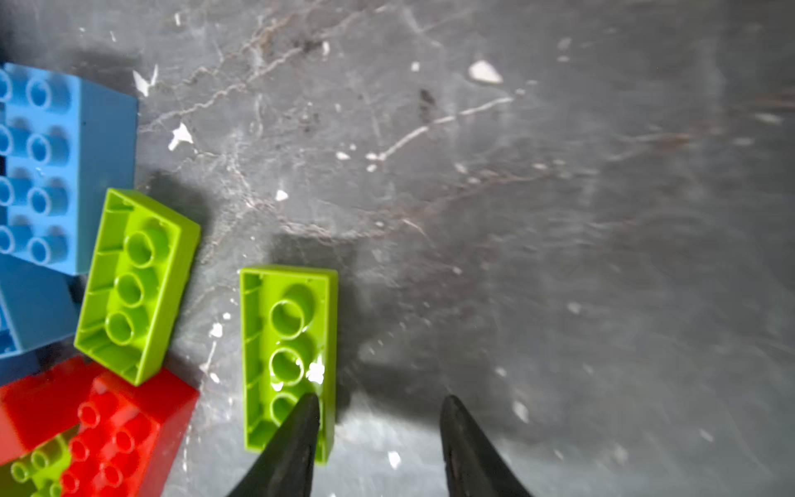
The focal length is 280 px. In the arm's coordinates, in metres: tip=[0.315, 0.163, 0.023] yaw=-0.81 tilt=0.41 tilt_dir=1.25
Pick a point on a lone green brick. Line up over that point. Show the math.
Lone green brick: at (286, 344)
Where the gripper would land: (382, 388)
Offset right in the image ≈ -0.032 m
Offset up in the image ≈ 0.019 m
Image right, in the arm's axes = (cos(yaw), sin(yaw)) = (cos(-0.81), sin(-0.81)) = (0.689, -0.724)
Image up, in the arm's axes = (-sin(yaw), cos(yaw)) = (0.724, 0.689)
Move = offset right · image right + offset up · image up = -0.032 · (0.689, -0.724) + 0.019 · (0.724, 0.689) = (-0.008, 0.036) m
New position = tip + move = (0.315, 0.163) + (-0.008, 0.036) = (0.307, 0.199) m
Length of the move = √((-0.008)² + 0.036²) = 0.037 m
Lined up before the move (within 0.02 m)? 0.037 ≥ 0.02, so no
